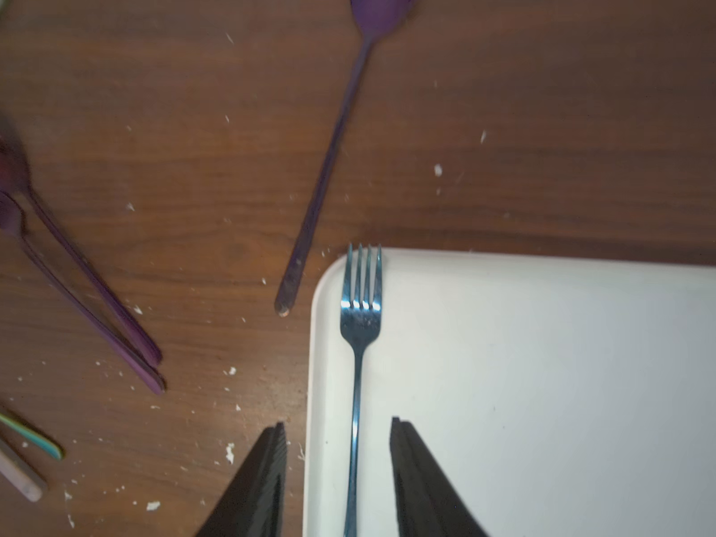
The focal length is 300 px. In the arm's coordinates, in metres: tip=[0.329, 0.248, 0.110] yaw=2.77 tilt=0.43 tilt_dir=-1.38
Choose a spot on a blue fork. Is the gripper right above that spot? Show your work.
Blue fork: pixel (360, 325)
Where the gripper would land: (356, 348)
Gap right in the image ≈ 0.002 m
Gap up in the image ≈ 0.014 m
Image right, in the arm's axes = (cos(yaw), sin(yaw)) = (cos(2.77), sin(2.77)) = (-0.932, 0.363)
Image up, in the arm's axes = (-sin(yaw), cos(yaw)) = (-0.363, -0.932)
Move = gap right × image right + gap up × image up = 0.002 × (-0.932, 0.363) + 0.014 × (-0.363, -0.932) = (-0.007, -0.012) m
Goal = tip + move = (0.329, 0.248) + (-0.007, -0.012) = (0.322, 0.236) m
Distance to move = √((-0.007)² + (-0.012)²) = 0.014 m
Lined up (within 0.02 m)? 0.014 < 0.02, so yes
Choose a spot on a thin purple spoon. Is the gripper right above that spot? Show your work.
Thin purple spoon: pixel (330, 159)
Where the gripper would land: (356, 348)
Gap right in the image ≈ -0.018 m
Gap up in the image ≈ 0.102 m
Image right, in the arm's axes = (cos(yaw), sin(yaw)) = (cos(2.77), sin(2.77)) = (-0.932, 0.363)
Image up, in the arm's axes = (-sin(yaw), cos(yaw)) = (-0.363, -0.932)
Move = gap right × image right + gap up × image up = -0.018 × (-0.932, 0.363) + 0.102 × (-0.363, -0.932) = (-0.020, -0.102) m
Goal = tip + move = (0.329, 0.248) + (-0.020, -0.102) = (0.309, 0.146) m
Distance to move = √((-0.020)² + (-0.102)²) = 0.104 m
Lined up (within 0.02 m)? 0.104 ≥ 0.02, so no
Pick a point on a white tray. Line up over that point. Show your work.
White tray: pixel (536, 372)
Where the gripper would land: (356, 348)
Gap right in the image ≈ 0.096 m
Gap up in the image ≈ -0.007 m
Image right, in the arm's axes = (cos(yaw), sin(yaw)) = (cos(2.77), sin(2.77)) = (-0.932, 0.363)
Image up, in the arm's axes = (-sin(yaw), cos(yaw)) = (-0.363, -0.932)
Move = gap right × image right + gap up × image up = 0.096 × (-0.932, 0.363) + (-0.007) × (-0.363, -0.932) = (-0.087, 0.041) m
Goal = tip + move = (0.329, 0.248) + (-0.087, 0.041) = (0.242, 0.289) m
Distance to move = √((-0.087)² + 0.041²) = 0.096 m
Lined up already (within 0.02 m)? 0.096 ≥ 0.02, so no
